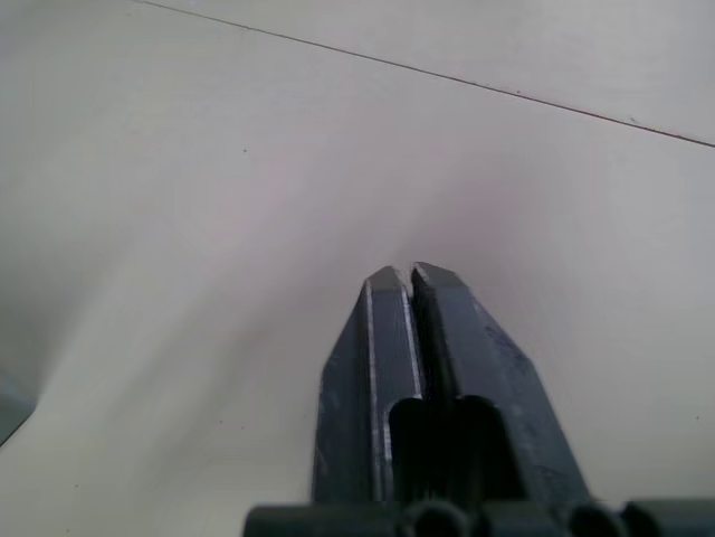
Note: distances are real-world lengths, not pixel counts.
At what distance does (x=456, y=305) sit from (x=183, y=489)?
2.87 inches

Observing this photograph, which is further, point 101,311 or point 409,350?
point 101,311

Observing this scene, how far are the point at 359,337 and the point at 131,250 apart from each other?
99 mm

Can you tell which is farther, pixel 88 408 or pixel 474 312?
pixel 88 408

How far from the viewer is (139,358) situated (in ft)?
0.38

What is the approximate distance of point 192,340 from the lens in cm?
11.6

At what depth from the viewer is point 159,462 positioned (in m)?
0.10

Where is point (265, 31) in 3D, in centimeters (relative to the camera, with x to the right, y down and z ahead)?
(-4.3, -11.0, 20.4)

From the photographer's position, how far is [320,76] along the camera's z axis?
7.09 inches

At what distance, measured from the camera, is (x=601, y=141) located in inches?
5.69

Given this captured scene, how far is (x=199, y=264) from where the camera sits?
0.428 feet

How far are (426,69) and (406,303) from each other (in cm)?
13.3

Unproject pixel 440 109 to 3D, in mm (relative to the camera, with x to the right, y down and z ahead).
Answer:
(31, -58, 162)

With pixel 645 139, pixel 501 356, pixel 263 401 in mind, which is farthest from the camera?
pixel 645 139

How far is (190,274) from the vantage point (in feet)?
0.42

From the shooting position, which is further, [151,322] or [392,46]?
[392,46]

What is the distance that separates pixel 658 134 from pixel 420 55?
0.09m

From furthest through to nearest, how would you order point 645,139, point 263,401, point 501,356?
1. point 645,139
2. point 263,401
3. point 501,356

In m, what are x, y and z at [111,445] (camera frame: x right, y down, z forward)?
(-0.059, 0.043, 0.103)

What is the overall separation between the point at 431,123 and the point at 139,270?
110 mm

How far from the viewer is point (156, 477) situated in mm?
97

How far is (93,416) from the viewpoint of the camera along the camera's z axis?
0.11 metres

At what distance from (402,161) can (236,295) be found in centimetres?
7.0
